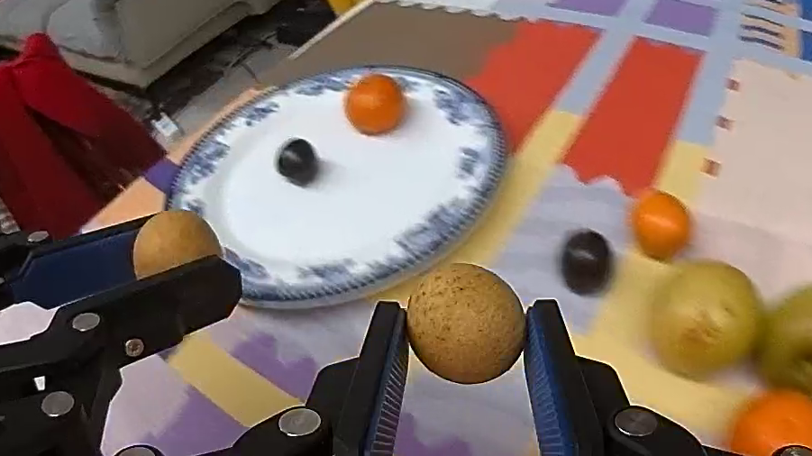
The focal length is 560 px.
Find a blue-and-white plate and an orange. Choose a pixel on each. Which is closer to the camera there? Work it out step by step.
Blue-and-white plate: pixel (389, 200), depth ~ 32.1 cm
Orange: pixel (374, 103), depth ~ 35.4 cm
Depths: 32.1 < 35.4
Closer: blue-and-white plate
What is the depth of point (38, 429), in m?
0.07
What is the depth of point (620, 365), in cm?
23.0
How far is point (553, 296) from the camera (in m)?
0.26
